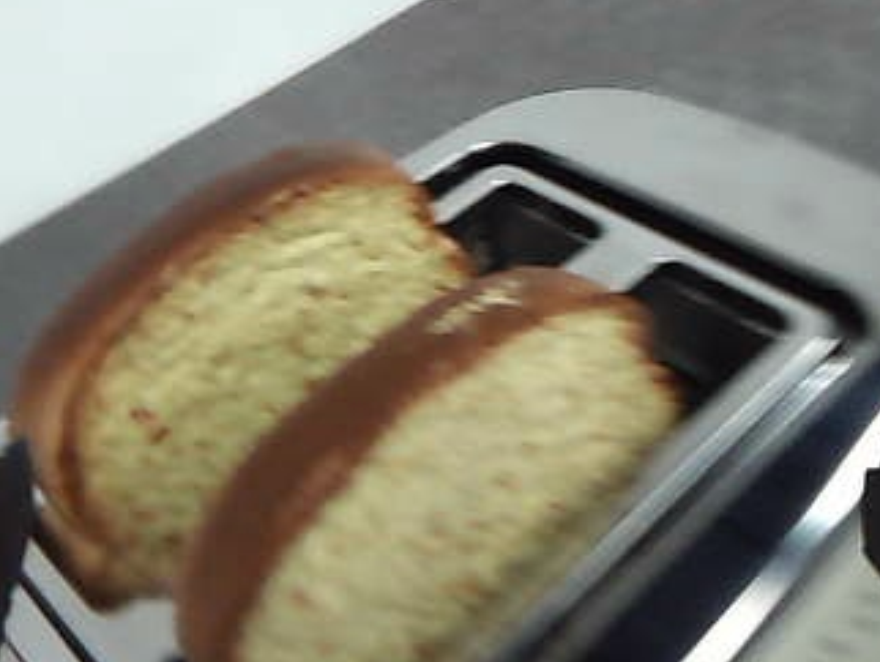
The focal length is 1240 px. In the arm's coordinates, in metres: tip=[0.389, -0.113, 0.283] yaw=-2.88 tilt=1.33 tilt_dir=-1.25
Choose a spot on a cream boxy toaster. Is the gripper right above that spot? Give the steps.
Cream boxy toaster: at (711, 389)
Where the gripper would land: below the image
Error right in the image: about 0.034 m
Error up in the image: about 0.111 m
Image right, in the arm's axes = (cos(yaw), sin(yaw)) = (cos(-2.88), sin(-2.88)) = (-0.966, -0.259)
Image up, in the arm's axes = (-sin(yaw), cos(yaw)) = (0.259, -0.966)
Move = error right * image right + error up * image up = 0.034 * (-0.966, -0.259) + 0.111 * (0.259, -0.966) = (-0.004, -0.116) m
Target = tip + move = (0.389, -0.113) + (-0.004, -0.116) = (0.385, -0.229) m
Distance to move = sqrt((-0.004)^2 + (-0.116)^2) = 0.116 m
Lined up (within 0.02 m)? 0.116 >= 0.02, so no
